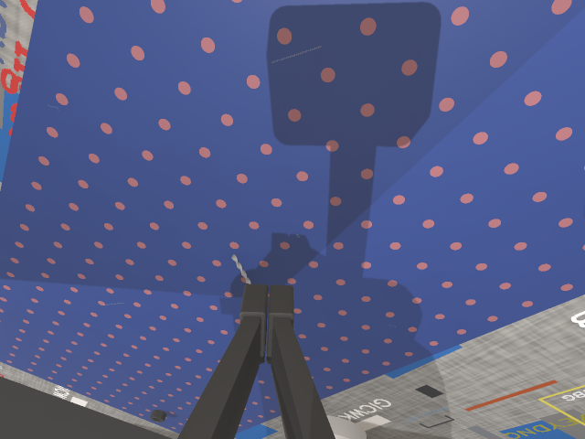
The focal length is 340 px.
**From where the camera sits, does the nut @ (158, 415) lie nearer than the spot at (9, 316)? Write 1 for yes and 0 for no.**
0

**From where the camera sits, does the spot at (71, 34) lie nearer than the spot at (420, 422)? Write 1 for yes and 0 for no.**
1

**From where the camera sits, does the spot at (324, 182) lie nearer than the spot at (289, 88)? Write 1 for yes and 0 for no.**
0

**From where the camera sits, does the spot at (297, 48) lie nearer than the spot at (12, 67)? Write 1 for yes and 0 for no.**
1

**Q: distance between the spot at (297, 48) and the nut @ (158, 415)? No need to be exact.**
~456mm

